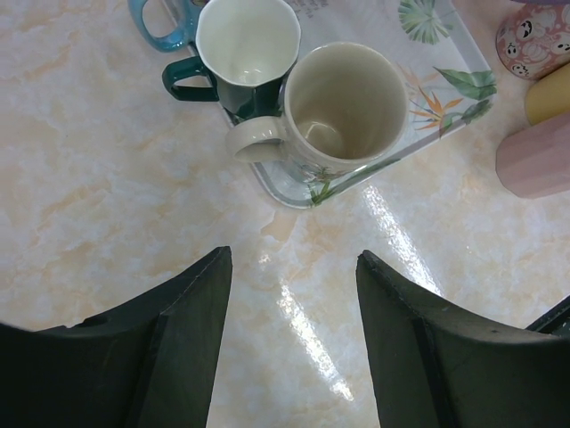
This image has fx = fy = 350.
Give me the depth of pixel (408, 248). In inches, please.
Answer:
15.4 in
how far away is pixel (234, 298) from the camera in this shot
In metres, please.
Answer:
0.361 m
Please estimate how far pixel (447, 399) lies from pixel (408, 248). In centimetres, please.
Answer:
34.3 cm
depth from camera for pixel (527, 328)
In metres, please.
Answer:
0.396 m
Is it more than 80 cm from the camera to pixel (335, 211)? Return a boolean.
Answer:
false
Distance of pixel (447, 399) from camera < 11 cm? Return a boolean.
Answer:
true
